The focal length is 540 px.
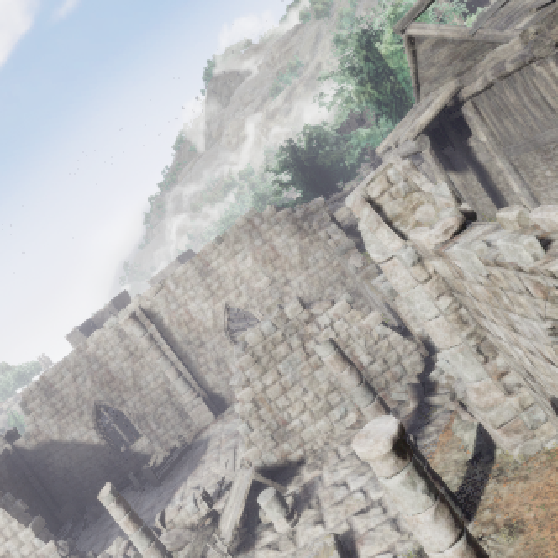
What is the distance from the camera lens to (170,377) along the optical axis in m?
25.1

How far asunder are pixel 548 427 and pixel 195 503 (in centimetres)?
1047

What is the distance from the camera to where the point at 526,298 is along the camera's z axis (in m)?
7.11

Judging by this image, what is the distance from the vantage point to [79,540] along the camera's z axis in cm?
2208

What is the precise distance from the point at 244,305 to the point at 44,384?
35.6 feet

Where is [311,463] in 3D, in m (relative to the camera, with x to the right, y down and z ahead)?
(0.84, 5.39, 15.74)

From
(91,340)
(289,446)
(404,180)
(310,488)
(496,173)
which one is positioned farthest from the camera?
(91,340)

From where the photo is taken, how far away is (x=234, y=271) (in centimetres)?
2526

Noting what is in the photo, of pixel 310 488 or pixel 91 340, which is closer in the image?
pixel 310 488

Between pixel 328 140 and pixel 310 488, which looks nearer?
pixel 310 488

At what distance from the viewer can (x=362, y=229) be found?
10.8 m

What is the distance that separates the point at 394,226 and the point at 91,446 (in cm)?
2125

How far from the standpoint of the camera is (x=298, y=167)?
2110 inches

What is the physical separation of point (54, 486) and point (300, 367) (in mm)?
17658

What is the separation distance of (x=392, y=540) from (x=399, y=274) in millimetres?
5250

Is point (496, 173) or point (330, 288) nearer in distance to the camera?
point (496, 173)

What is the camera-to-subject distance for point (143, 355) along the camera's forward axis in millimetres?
25131

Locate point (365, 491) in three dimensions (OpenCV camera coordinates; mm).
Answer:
(1935, 5058, 12977)

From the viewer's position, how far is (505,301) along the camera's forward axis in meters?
7.85

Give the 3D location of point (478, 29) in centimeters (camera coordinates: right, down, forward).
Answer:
(566, -734, 1788)

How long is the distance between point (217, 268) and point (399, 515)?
617 inches

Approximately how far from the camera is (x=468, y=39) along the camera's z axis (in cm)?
1827

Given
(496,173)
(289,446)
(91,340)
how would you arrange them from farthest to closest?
(91,340)
(496,173)
(289,446)
